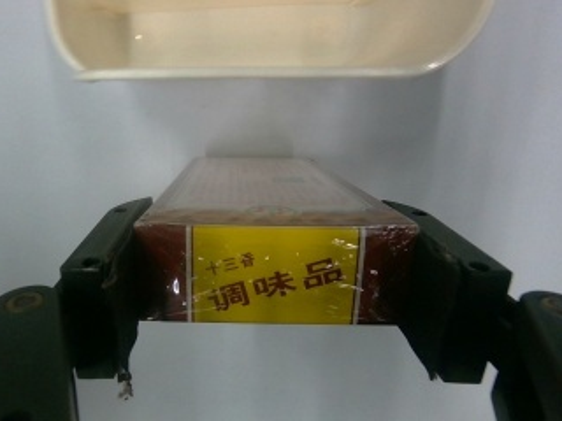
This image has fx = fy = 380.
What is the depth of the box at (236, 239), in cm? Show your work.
Actual size ≈ 5.7 cm
Endpoints: (137, 238), (413, 243)
Size in the image = √((413 − 137)² + (243 − 238)²) = 276 px
Depth = focal length × actual size / size in the image = 380 × 5.7 / 276 = 7.8 cm
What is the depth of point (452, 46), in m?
0.110
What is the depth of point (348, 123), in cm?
20.4
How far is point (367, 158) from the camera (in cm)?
20.8
